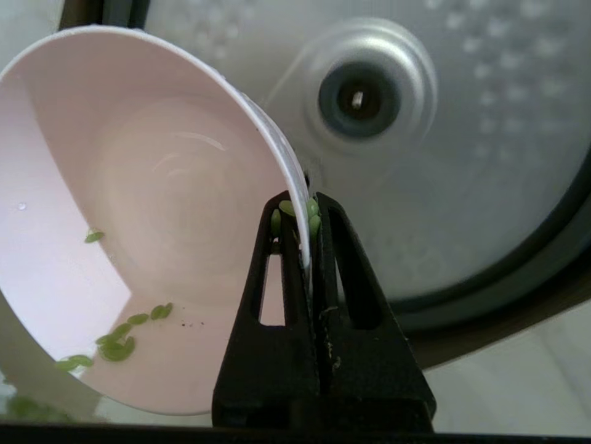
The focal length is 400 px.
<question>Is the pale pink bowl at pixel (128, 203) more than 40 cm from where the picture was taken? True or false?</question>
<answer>False.</answer>
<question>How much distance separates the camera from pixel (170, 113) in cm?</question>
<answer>15.7 cm.</answer>
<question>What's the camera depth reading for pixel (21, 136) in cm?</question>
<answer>14.3 cm.</answer>
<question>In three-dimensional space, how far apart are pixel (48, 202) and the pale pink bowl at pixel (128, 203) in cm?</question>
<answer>3.2 cm.</answer>
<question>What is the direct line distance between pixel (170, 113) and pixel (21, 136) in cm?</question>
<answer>5.6 cm.</answer>
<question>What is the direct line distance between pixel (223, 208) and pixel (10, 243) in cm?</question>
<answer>8.8 cm.</answer>
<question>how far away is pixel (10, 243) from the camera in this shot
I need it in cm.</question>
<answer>15.2 cm.</answer>
